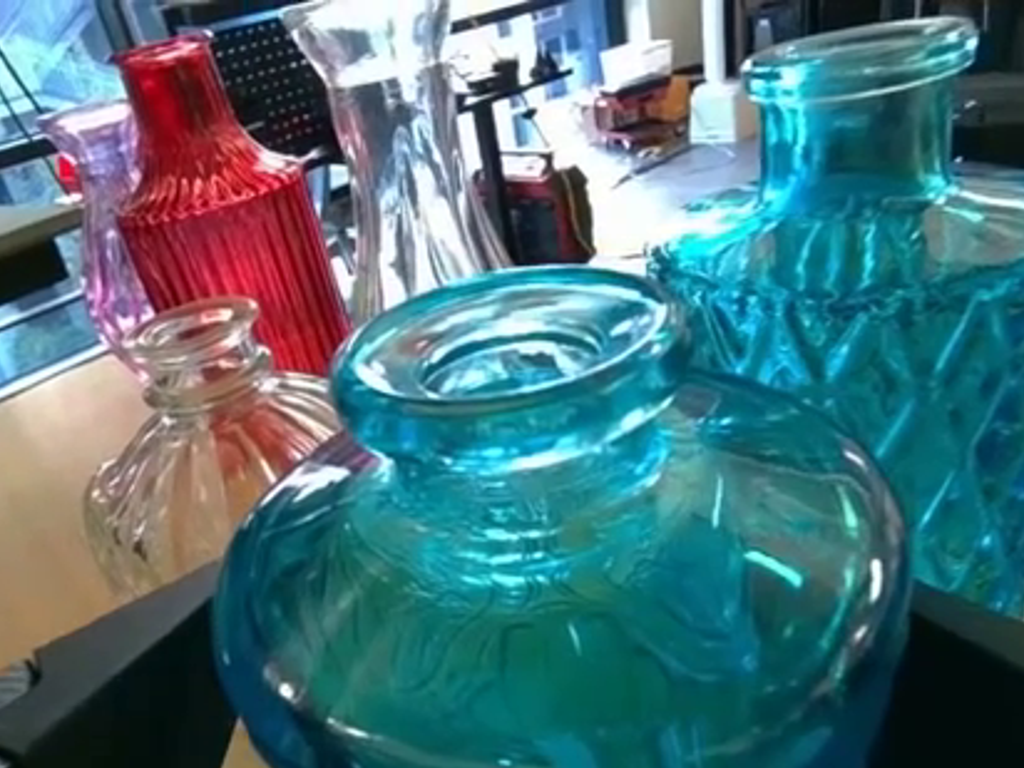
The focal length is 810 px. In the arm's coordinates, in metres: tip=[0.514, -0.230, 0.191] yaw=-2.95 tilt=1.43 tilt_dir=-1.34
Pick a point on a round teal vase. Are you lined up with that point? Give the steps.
Round teal vase: at (560, 572)
Spot straight below the gripper: (540, 584)
Gap right in the image ≈ 0.004 m
Gap up in the image ≈ -0.028 m
Image right, in the arm's axes = (cos(yaw), sin(yaw)) = (cos(-2.95), sin(-2.95)) = (-0.982, -0.190)
Image up, in the arm's axes = (-sin(yaw), cos(yaw)) = (0.190, -0.982)
Move = gap right · image right + gap up · image up = 0.004 · (-0.982, -0.190) + (-0.028) · (0.190, -0.982) = (-0.009, 0.027) m
Target = tip + move = (0.514, -0.230) + (-0.009, 0.027) = (0.505, -0.203) m
Length of the move = √((-0.009)² + 0.027²) = 0.028 m
Lined up (within 0.02 m)? 0.028 ≥ 0.02, so no
